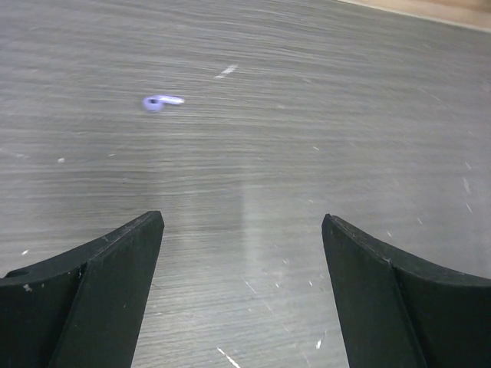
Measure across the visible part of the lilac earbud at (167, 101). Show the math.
True size ≈ 3.3 cm
Endpoints: (144, 105), (182, 99)
Size in pixels = sqrt((182 - 144)^2 + (105 - 99)^2) = 38 px
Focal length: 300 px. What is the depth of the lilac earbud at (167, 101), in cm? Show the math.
Distance from the camera = focal length * true size / size in pixels = 300 * 3.3 / 38 = 26.1 cm
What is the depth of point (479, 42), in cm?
38.4
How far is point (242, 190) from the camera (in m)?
0.272
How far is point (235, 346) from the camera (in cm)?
25.7
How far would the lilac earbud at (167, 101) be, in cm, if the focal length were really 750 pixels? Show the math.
Distance from the camera = focal length * true size / size in pixels = 750 * 3.3 / 38 = 65.1 cm
